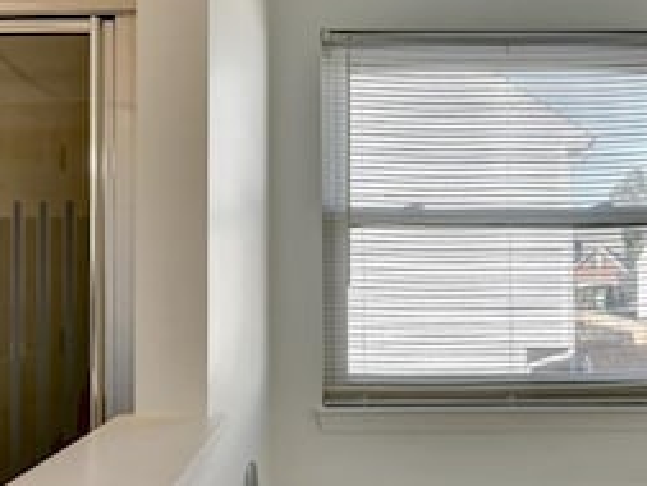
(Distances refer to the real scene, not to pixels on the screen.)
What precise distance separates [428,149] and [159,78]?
118 centimetres

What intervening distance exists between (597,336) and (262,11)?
127 cm

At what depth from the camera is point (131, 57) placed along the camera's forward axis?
1.32m

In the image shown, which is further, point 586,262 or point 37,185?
point 586,262

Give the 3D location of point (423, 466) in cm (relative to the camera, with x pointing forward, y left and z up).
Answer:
(220, -29, -63)

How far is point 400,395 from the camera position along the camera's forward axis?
2191mm

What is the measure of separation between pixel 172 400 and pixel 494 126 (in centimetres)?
140

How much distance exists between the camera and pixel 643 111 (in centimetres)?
223

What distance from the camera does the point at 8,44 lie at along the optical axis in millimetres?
1380

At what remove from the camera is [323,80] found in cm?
226

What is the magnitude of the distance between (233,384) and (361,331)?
78 centimetres

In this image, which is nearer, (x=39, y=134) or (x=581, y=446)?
(x=39, y=134)

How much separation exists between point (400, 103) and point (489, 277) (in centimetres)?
55

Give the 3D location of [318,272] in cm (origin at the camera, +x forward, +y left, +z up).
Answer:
(224, 1, -9)

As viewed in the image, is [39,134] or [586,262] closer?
[39,134]

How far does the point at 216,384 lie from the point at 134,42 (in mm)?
574

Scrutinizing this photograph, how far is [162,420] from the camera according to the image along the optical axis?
3.77 ft

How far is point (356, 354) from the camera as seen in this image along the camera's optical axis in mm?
2210

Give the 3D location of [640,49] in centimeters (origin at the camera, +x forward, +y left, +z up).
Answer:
(222, -90, 55)

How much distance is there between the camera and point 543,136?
2.23m

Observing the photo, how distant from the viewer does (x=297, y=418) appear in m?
2.22
